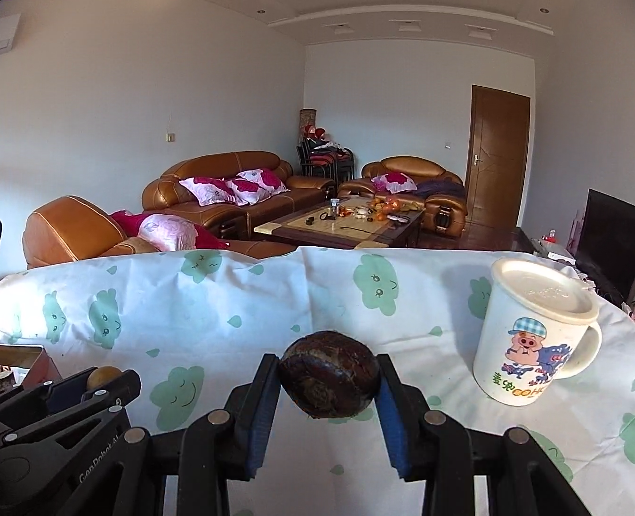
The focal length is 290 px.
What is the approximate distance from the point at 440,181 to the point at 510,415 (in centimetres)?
355.2

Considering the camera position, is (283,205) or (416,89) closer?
(283,205)

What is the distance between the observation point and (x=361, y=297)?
260 mm

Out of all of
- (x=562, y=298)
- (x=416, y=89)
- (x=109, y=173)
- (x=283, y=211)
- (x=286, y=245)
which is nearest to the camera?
(x=562, y=298)

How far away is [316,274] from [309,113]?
462.0 cm

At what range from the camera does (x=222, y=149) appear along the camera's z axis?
304.3 cm

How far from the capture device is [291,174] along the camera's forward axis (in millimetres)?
3763

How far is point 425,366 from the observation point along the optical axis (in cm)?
22.2

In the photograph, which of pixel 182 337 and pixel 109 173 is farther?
pixel 109 173

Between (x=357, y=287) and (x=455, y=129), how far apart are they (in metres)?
4.199

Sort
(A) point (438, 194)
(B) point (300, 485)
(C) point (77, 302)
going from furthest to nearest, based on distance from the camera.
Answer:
(A) point (438, 194) > (C) point (77, 302) > (B) point (300, 485)

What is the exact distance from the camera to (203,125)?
8.942 ft

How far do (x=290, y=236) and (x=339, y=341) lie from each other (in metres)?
1.487

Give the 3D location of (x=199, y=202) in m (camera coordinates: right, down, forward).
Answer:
(-0.946, -0.460, 2.169)

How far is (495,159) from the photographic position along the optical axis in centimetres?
340.5

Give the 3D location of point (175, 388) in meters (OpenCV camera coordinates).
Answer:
(-0.114, 0.101, 0.193)

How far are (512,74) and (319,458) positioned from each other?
4787 mm

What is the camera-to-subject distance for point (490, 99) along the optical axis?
3.134 m

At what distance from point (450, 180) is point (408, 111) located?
127.8cm

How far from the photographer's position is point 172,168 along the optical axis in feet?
8.009

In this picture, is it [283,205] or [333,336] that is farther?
[283,205]

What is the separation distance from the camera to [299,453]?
0.149 meters

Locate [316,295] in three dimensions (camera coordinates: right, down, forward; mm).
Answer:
(-1, 34, 258)
